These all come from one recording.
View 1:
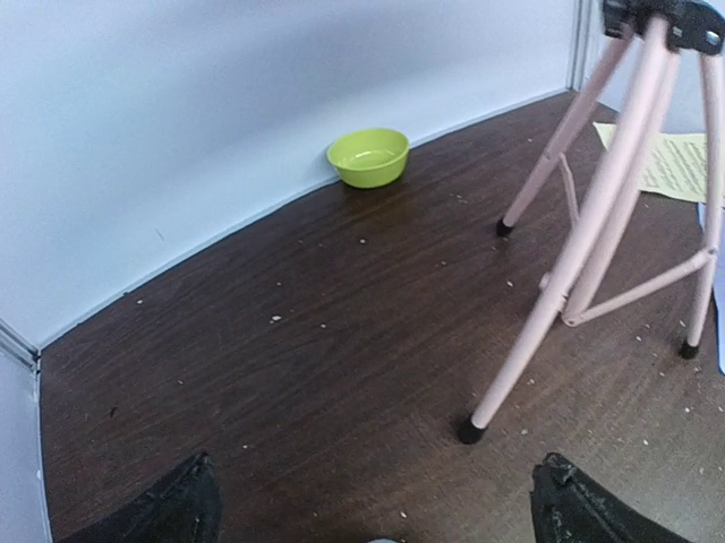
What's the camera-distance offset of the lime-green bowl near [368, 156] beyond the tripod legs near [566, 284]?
34.9 centimeters
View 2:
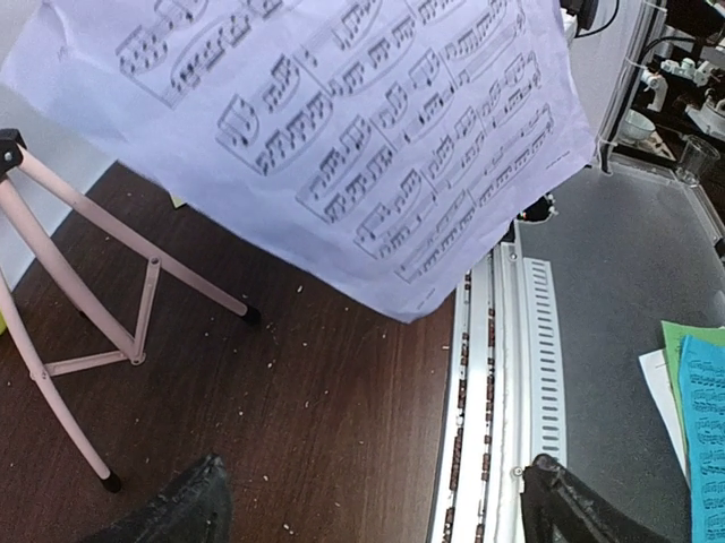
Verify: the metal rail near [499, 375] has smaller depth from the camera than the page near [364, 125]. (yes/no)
No
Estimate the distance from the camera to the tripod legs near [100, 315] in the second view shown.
29.5 centimeters
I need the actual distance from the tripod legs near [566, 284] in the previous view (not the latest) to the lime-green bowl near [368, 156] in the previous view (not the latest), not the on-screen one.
41.2 centimeters
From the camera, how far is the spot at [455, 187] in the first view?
50.0 centimeters
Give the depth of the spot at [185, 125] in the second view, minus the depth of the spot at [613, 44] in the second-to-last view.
-5.3 centimeters
